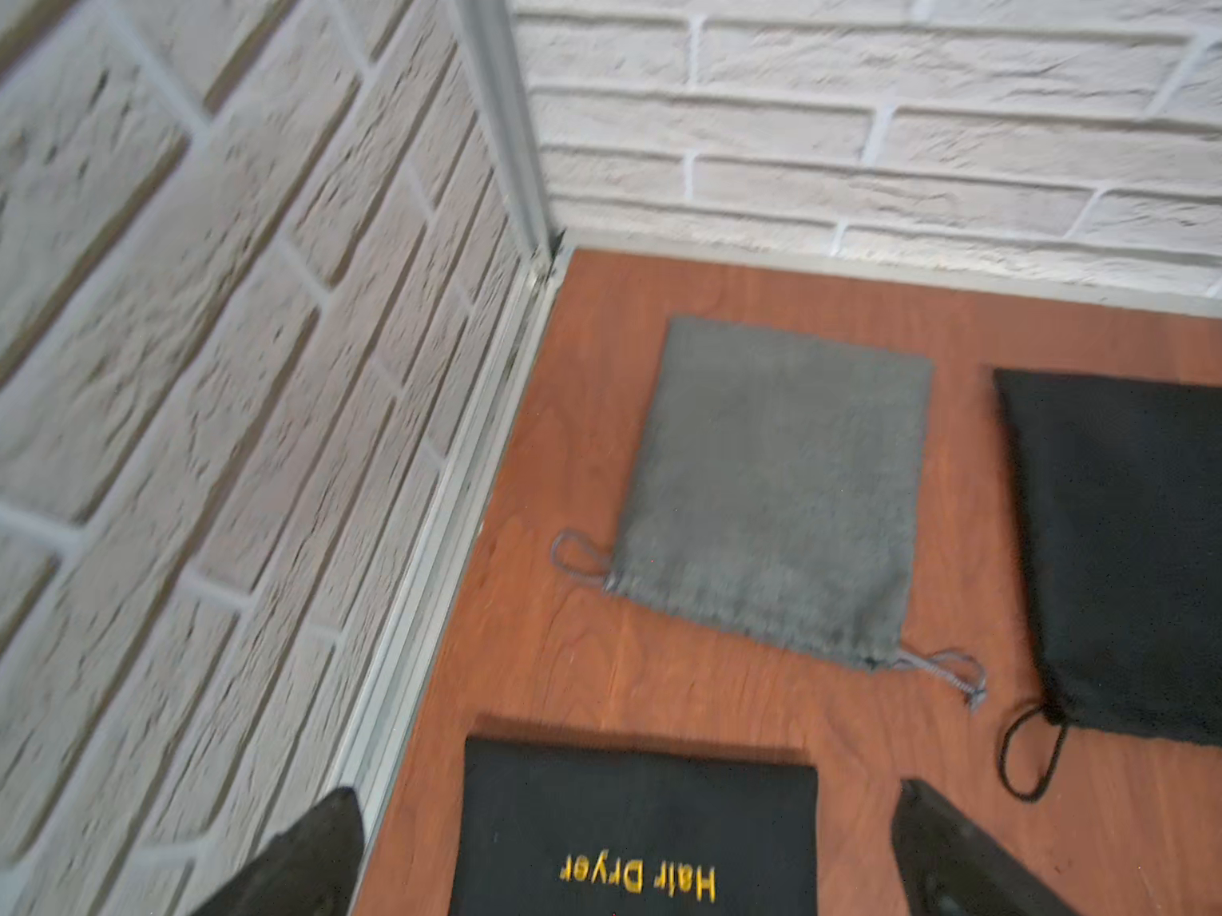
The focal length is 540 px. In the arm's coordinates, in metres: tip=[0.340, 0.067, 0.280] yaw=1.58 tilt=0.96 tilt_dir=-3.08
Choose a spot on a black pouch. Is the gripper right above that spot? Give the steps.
Black pouch: pixel (1212, 624)
Where the gripper would land: (666, 801)
Gap right in the picture ~ 0.338 m
Gap up in the picture ~ 0.089 m
Picture right, in the arm's axes = (cos(yaw), sin(yaw)) = (cos(1.58), sin(1.58)) = (-0.009, 1.000)
Picture up, in the arm's axes = (-sin(yaw), cos(yaw)) = (-1.000, -0.009)
Move = gap right * picture right + gap up * picture up = 0.338 * (-0.009, 1.000) + 0.089 * (-1.000, -0.009) = (-0.092, 0.337) m
Target = tip + move = (0.340, 0.067) + (-0.092, 0.337) = (0.248, 0.404) m
Distance to move = sqrt((-0.092)**2 + 0.337**2) = 0.349 m
Lined up (within 0.02 m)? 0.349 >= 0.02, so no
